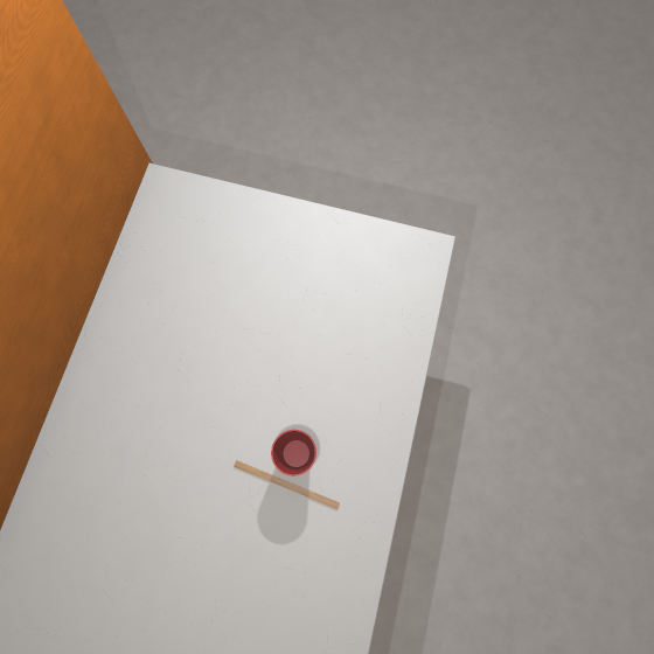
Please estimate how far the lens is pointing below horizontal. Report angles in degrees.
Around 75°.
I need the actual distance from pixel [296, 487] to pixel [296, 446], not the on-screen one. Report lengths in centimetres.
Around 7.8 centimeters.
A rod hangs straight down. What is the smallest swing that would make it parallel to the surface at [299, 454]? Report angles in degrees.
Around 90°.
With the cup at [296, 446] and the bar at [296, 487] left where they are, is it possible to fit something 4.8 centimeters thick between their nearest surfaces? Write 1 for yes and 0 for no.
0
